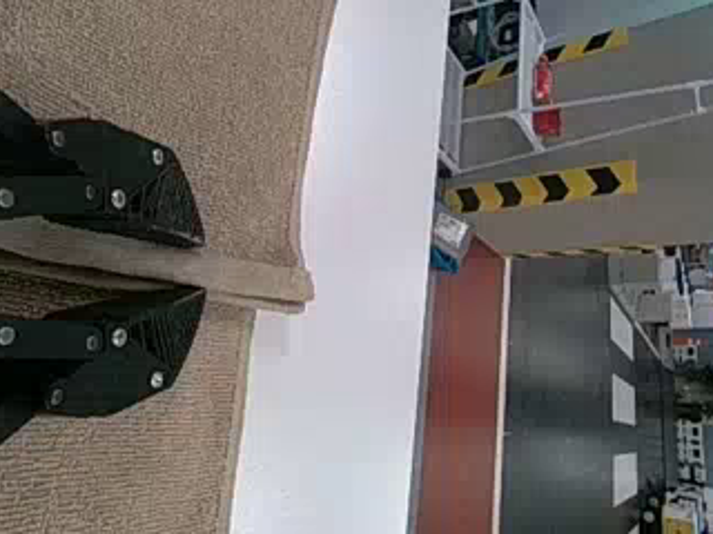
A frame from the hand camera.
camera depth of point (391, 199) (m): 0.37
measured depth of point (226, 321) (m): 0.23
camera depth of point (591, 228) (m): 2.24
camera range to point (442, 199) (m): 2.23
